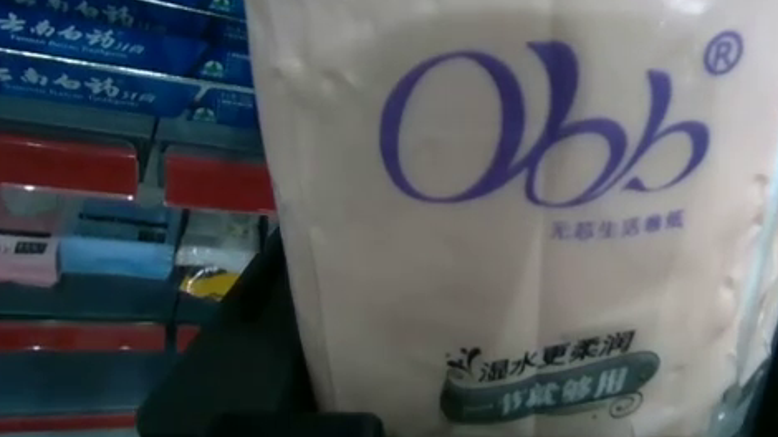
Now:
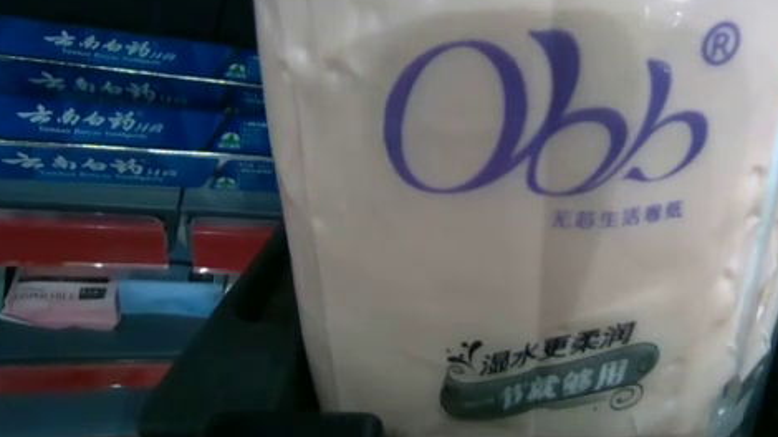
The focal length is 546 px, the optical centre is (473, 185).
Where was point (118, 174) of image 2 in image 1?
[91, 95]
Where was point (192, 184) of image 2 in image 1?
[168, 114]
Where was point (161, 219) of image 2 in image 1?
[134, 145]
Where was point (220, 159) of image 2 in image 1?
[202, 87]
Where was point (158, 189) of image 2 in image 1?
[132, 115]
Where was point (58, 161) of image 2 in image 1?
[28, 74]
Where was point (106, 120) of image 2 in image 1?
[84, 35]
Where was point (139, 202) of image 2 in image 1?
[112, 127]
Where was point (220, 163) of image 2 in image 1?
[201, 91]
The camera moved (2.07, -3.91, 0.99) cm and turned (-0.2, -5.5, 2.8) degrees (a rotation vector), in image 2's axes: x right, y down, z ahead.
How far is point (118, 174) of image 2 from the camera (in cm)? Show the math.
In image 1: (91, 95)
Lens distortion: small
Without the rotation = (91, 95) rotated by (0.2, 5.5, -2.8) degrees = (161, 115)
Disparity in y = 115 - 174 = -59 px
Pixels from centre = 115 - 185 = -70 px
Depth = (focal length * move down - pixels from centre * move ahead) / disparity = (546 * (-3.91) - (-70) * 0.99) / (-59) = (-2134.86 - (-69.3)) / (-59) = -2065.56 / (-59) = 35.0 cm
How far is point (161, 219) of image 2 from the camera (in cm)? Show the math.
In image 1: (134, 145)
Lens distortion: small
Without the rotation = (134, 145) rotated by (0.2, 5.5, -2.8) degrees = (201, 160)
Disparity in y = 160 - 219 = -59 px
Pixels from centre = 160 - 185 = -25 px
Depth = (focal length * move down - pixels from centre * move ahead) / disparity = (546 * (-3.91) - (-25) * 0.99) / (-59) = (-2134.86 - (-24.75)) / (-59) = -2110.11 / (-59) = 35.8 cm
